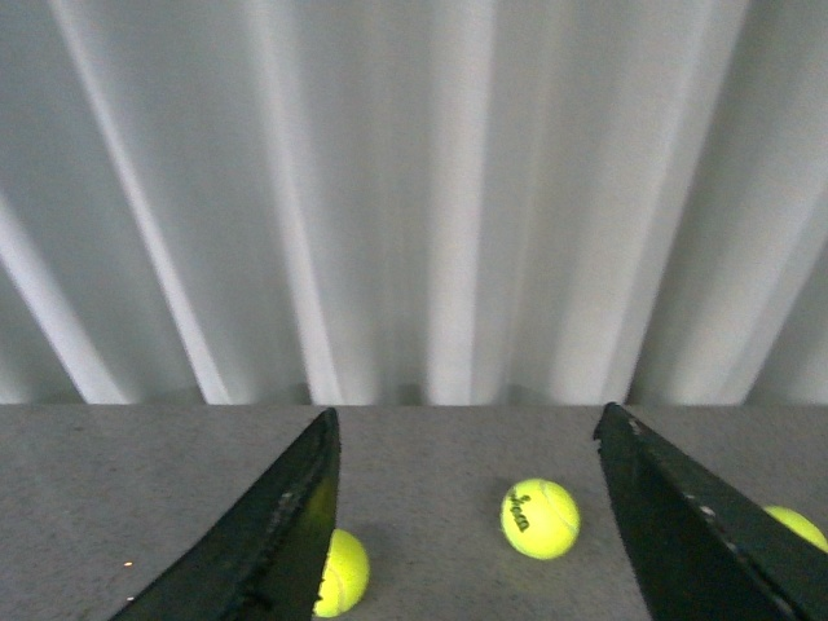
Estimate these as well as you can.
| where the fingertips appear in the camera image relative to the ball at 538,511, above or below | above |
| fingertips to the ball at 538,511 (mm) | 396 |
